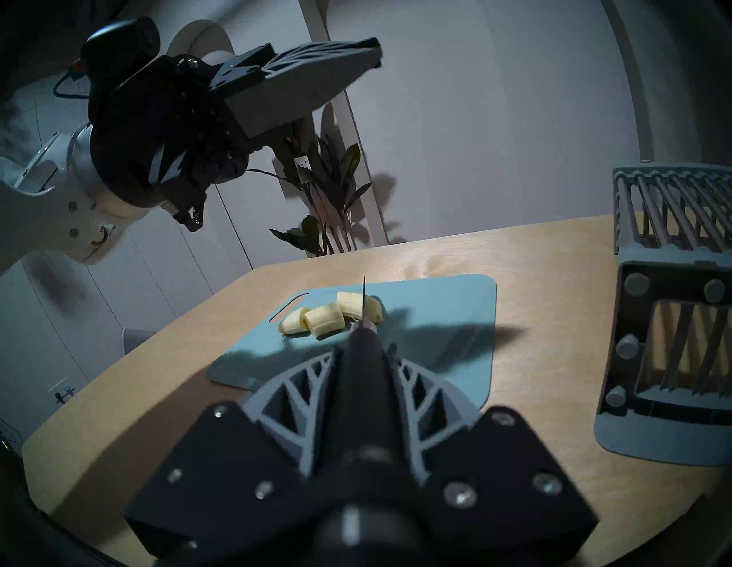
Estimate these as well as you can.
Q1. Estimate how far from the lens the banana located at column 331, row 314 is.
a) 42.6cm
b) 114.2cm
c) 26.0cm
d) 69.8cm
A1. c)

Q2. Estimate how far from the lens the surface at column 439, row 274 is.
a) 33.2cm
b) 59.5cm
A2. a)

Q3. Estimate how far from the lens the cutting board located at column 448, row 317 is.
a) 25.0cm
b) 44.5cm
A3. a)

